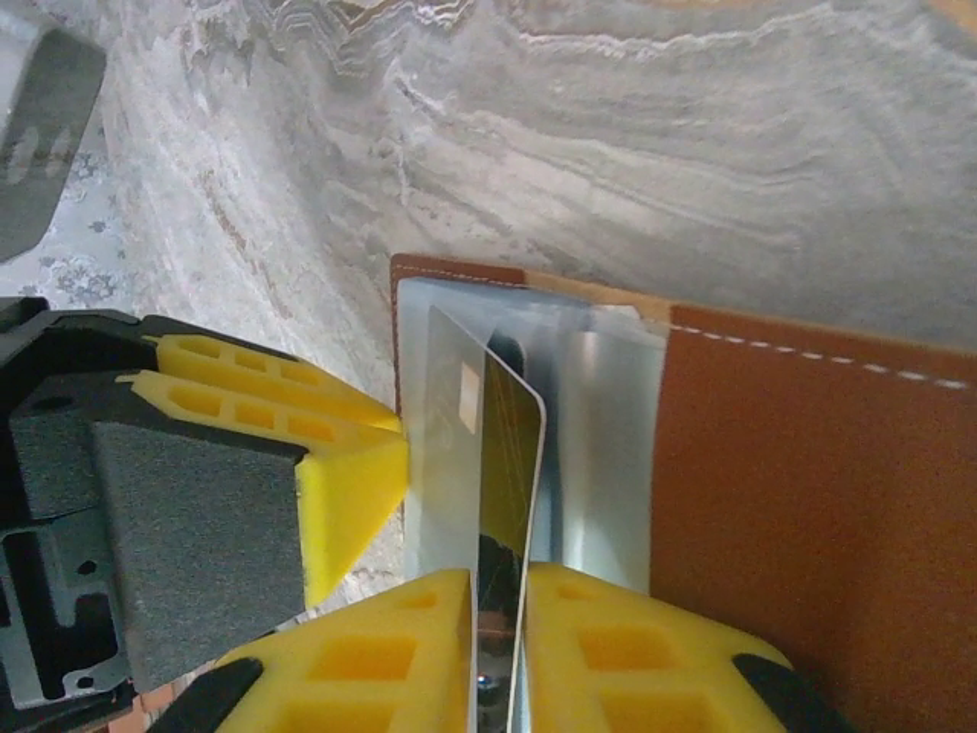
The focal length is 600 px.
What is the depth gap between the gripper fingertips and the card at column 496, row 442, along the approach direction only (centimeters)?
2.7
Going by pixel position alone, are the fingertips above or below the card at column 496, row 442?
below
